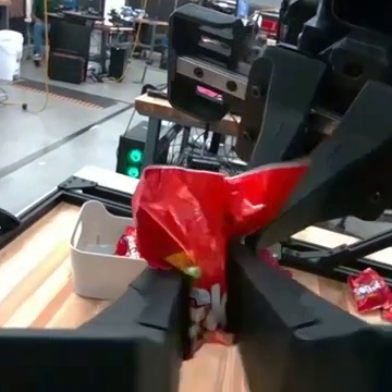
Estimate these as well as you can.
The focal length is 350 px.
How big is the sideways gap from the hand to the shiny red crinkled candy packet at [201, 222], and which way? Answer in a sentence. To be in line with the shiny red crinkled candy packet at [201, 222], the fingertips should slide 4 mm left.
